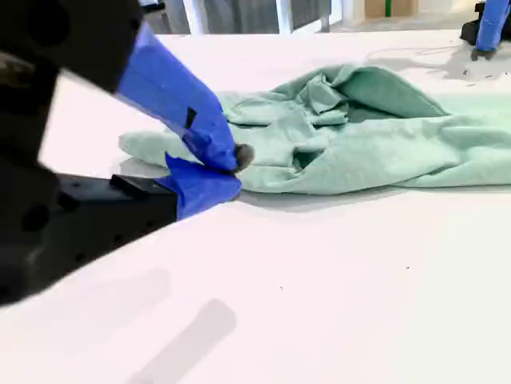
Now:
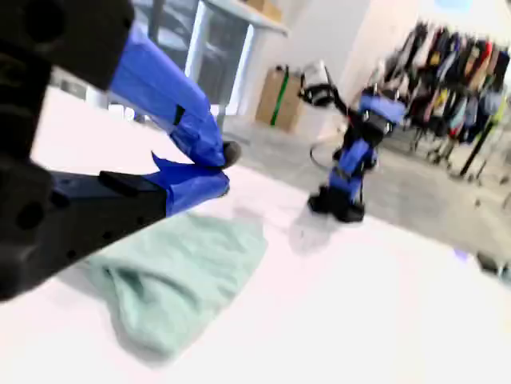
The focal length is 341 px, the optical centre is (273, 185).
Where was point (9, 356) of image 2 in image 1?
[8, 343]
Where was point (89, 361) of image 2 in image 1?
[103, 350]
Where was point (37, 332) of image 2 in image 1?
[48, 314]
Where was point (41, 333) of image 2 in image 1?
[52, 315]
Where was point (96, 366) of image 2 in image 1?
[110, 357]
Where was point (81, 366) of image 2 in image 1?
[92, 358]
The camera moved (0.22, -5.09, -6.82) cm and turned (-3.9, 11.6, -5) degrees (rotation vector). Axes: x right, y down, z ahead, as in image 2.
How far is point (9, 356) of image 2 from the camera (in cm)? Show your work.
Match in image 1: (8, 343)
Lens distortion: too large to triangulate
Estimated depth ≈ 19.1 cm
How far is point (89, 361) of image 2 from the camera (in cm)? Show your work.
Match in image 1: (103, 350)
Lens distortion: too large to triangulate
Estimated depth ≈ 19.3 cm
